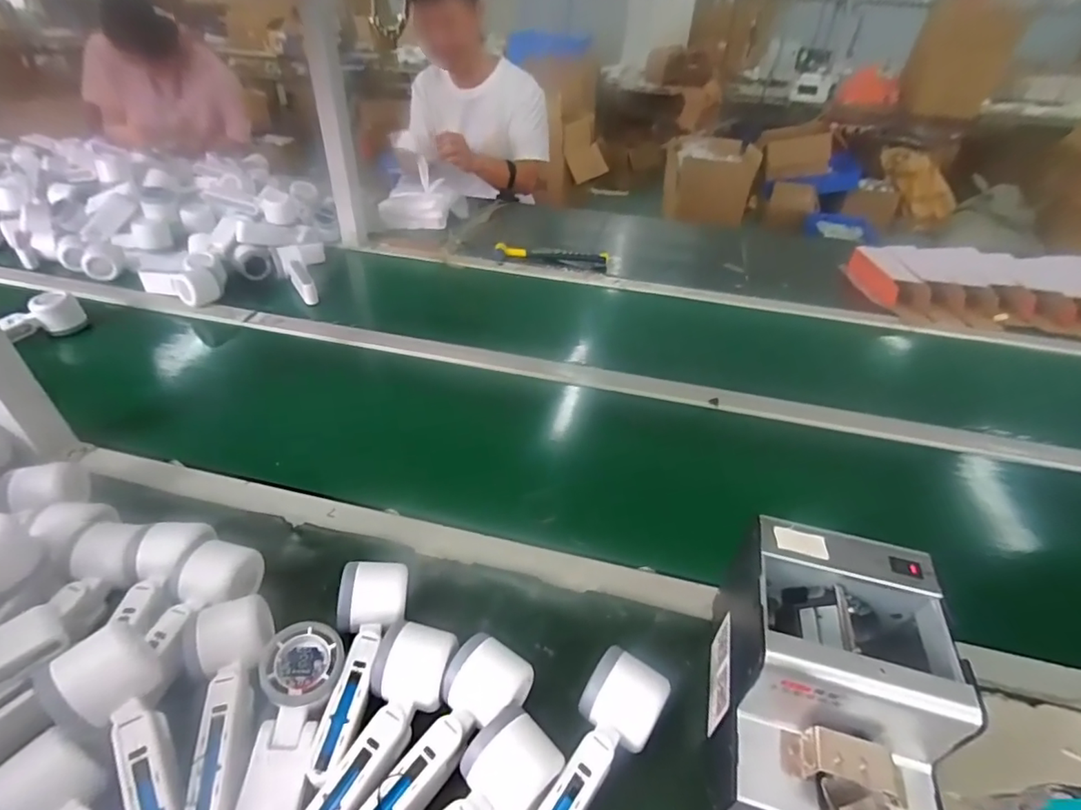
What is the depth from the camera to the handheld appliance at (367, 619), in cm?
42.6
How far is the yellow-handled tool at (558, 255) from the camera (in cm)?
113.6
